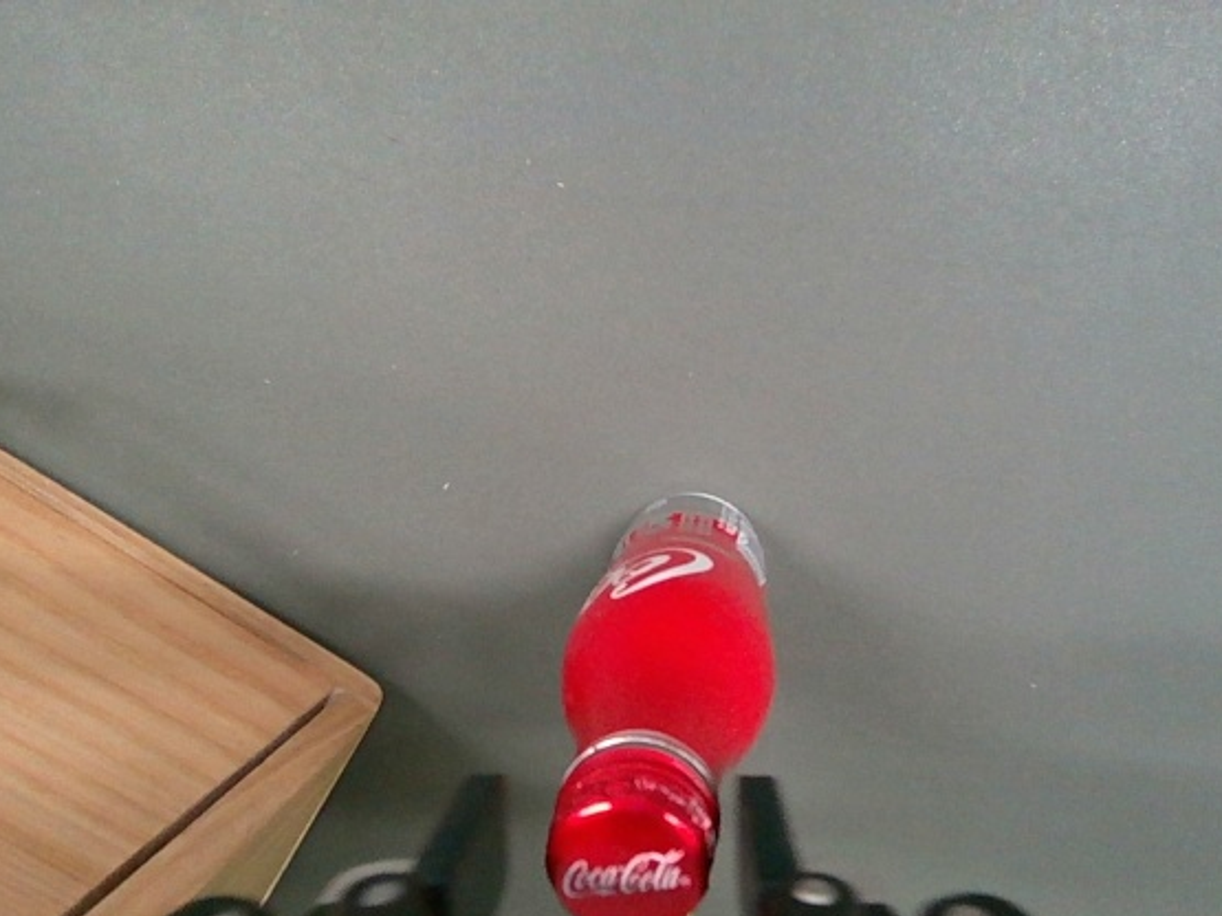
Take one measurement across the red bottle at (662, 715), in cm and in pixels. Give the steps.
Real span ≈ 4.4 cm
Edges: (564, 706), (759, 724)
Span in pixels = √((759 - 564)² + (724 - 706)²) = 196 px
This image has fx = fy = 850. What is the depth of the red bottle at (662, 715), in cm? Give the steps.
Depth = focal length · real span / span in pixels = 850 · 4.4 / 196 = 19.1 cm
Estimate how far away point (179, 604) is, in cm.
29.3
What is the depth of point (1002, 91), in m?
0.268
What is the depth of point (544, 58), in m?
0.274
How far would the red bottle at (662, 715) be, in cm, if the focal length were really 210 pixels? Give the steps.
Depth = focal length · real span / span in pixels = 210 · 4.4 / 196 = 4.7 cm
